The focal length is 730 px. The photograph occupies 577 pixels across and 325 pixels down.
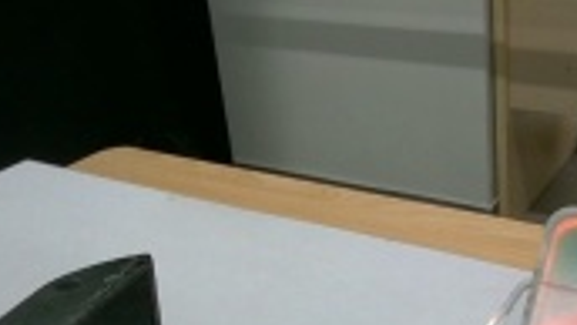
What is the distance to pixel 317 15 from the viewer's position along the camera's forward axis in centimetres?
172.0

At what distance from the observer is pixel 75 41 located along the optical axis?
1.635 meters

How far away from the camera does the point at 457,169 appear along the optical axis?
5.424 ft

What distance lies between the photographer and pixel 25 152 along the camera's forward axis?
1.619 m

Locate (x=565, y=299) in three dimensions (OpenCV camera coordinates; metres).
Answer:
(0.120, 0.059, 0.298)

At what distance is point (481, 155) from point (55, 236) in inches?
46.25

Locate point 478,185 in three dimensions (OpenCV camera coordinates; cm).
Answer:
(43.8, 5.3, 164.2)

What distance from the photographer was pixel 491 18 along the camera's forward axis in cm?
147.0

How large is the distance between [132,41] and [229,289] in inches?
47.68

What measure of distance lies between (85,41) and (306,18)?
471mm

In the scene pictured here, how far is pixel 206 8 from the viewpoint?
162.3 cm

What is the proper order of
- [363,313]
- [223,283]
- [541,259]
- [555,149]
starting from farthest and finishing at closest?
[555,149] > [223,283] > [363,313] > [541,259]

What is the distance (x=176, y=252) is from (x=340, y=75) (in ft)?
4.059

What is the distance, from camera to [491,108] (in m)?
1.545

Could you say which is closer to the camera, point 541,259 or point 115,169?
point 541,259

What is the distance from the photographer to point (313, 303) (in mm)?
458

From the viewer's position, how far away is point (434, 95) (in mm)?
1608

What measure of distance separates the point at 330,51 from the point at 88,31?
1.663 ft

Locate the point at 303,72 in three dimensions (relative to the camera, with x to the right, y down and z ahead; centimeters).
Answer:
(4.6, -21.4, 180.5)

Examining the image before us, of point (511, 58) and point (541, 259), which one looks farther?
point (511, 58)

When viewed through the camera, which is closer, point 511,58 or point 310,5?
point 511,58

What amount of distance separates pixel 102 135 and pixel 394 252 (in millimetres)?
1310

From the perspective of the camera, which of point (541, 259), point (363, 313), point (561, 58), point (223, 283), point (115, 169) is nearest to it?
point (541, 259)
